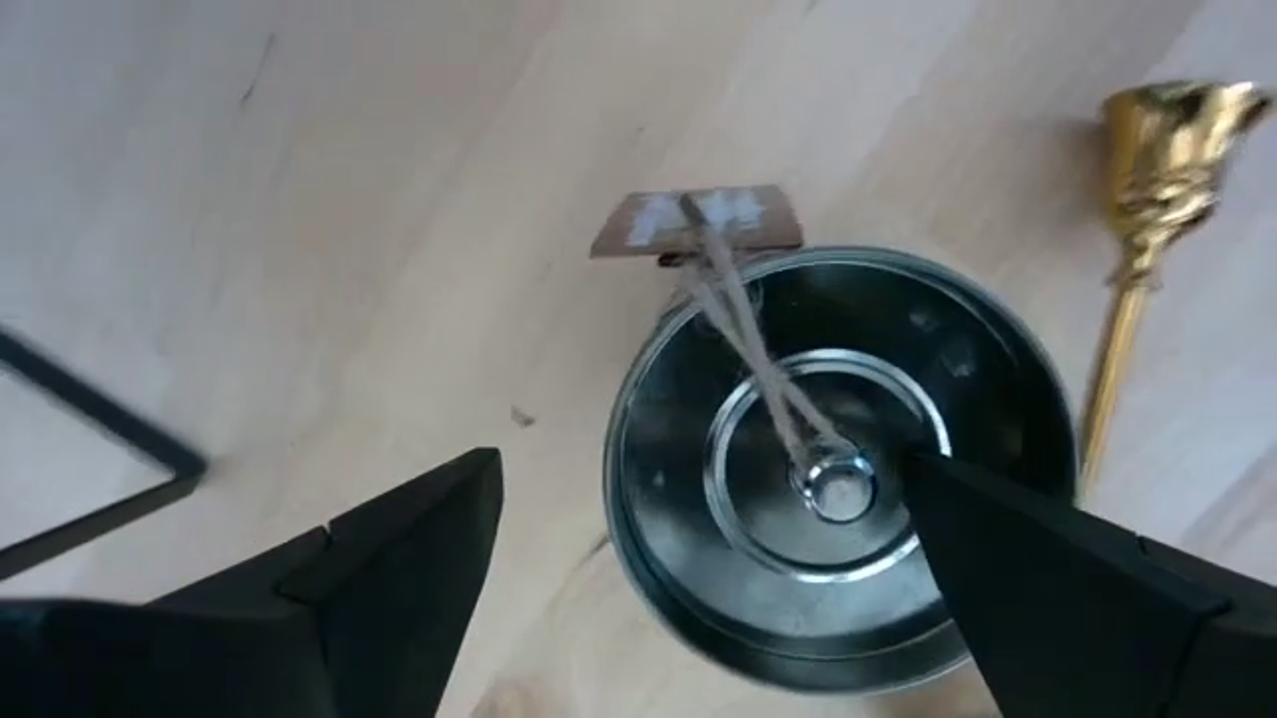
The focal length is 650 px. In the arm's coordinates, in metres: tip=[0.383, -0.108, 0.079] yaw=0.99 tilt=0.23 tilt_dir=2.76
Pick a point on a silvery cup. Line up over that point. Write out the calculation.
Silvery cup: pixel (839, 469)
Spot straight below the gripper: (701, 457)
Error right in the image ≈ 0.024 m
Error up in the image ≈ 0.000 m
Image right, in the arm's axes = (cos(yaw), sin(yaw)) = (cos(0.99), sin(0.99)) = (0.549, 0.836)
Image up, in the arm's axes = (-sin(yaw), cos(yaw)) = (-0.836, 0.549)
Move = error right × image right + error up × image up = 0.024 × (0.549, 0.836) + 0.000 × (-0.836, 0.549) = (0.013, 0.020) m
Target = tip + move = (0.383, -0.108) + (0.013, 0.020) = (0.396, -0.088) m
Length of the move = √(0.013² + 0.020²) = 0.024 m
Already lined up (within 0.02 m)? 0.024 ≥ 0.02, so no
